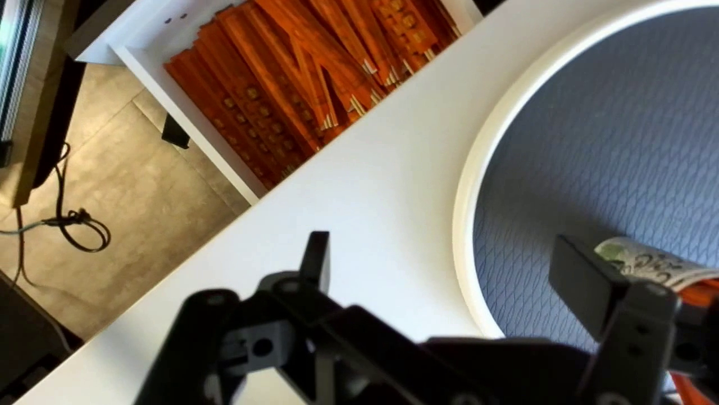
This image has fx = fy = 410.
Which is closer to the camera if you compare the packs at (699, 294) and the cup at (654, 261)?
packs
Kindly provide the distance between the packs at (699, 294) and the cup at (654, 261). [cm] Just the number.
5.7
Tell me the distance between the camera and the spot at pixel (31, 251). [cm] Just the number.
144.8
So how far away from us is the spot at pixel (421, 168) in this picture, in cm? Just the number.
43.3
